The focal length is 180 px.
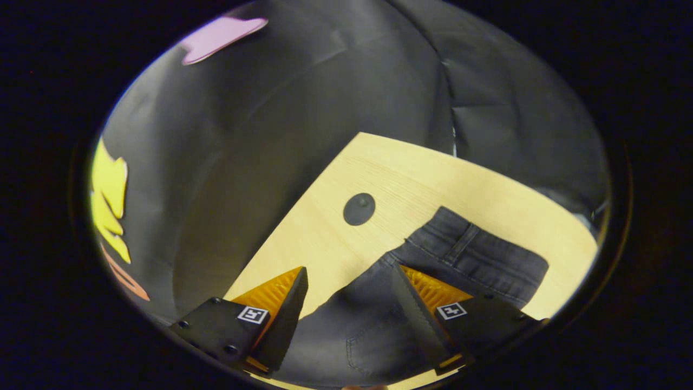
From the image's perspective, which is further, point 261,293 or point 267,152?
point 267,152

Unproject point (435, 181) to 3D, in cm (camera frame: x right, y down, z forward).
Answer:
(11.2, -2.6, 20.3)

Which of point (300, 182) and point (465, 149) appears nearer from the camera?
point (300, 182)

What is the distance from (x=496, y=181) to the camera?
152 millimetres

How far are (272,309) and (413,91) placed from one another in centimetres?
50.1

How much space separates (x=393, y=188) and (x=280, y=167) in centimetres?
21.4

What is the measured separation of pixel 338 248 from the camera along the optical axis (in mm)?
232

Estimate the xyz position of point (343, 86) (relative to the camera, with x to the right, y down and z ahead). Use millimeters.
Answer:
(-9, -266, 290)

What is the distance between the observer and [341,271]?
0.683 ft

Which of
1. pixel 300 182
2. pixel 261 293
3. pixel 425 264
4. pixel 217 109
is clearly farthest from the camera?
pixel 300 182

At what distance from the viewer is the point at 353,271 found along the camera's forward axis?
200 millimetres

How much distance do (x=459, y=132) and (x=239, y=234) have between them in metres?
0.81

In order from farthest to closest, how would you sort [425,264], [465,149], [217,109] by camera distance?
1. [465,149]
2. [217,109]
3. [425,264]

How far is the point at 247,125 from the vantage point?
22.8 centimetres

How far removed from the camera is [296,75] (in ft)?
0.75

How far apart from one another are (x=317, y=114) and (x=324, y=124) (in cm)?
3.0

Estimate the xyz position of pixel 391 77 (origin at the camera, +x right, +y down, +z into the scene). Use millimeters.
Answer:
(103, -327, 305)

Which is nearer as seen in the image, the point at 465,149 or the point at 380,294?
the point at 380,294

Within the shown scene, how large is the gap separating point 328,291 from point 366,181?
0.19 meters

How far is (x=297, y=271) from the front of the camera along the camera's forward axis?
5.23 inches

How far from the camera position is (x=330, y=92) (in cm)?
28.7

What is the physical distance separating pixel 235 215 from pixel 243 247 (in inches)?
3.95

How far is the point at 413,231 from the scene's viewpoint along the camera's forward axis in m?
0.19
